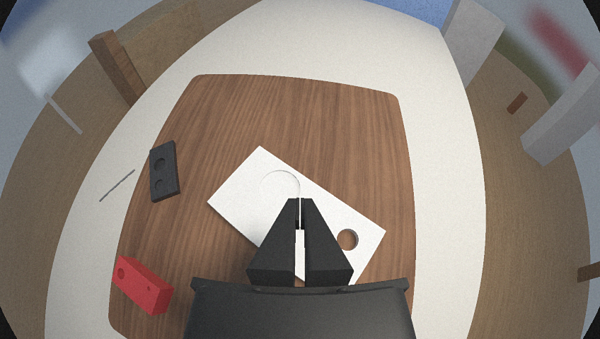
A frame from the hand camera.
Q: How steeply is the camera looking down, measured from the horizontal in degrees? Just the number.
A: 63
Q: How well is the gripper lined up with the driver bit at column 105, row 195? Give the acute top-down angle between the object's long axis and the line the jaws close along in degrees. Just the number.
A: 40
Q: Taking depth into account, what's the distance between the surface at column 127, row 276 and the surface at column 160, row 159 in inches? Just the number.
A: 6
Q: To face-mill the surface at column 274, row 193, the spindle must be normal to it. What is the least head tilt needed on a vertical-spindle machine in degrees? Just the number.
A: 0
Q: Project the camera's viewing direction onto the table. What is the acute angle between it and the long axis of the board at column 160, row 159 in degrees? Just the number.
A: 26
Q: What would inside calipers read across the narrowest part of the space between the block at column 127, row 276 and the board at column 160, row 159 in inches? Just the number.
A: 3
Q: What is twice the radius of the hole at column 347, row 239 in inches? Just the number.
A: 1
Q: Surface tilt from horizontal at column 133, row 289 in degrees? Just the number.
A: 0
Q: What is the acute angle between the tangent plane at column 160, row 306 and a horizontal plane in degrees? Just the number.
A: 90
